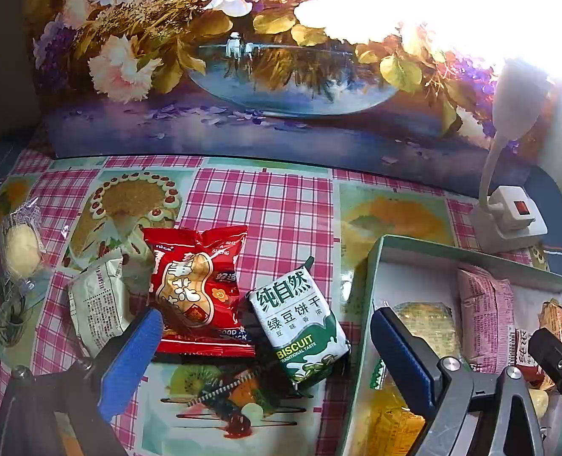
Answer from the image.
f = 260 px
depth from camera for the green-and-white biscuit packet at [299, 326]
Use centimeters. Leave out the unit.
14.2

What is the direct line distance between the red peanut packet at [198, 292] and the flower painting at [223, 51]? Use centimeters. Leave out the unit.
18.0

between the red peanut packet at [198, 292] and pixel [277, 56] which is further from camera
pixel [277, 56]

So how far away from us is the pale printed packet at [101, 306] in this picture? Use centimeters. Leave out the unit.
14.6

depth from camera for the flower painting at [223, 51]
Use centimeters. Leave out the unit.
16.9

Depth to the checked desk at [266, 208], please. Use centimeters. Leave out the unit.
21.0

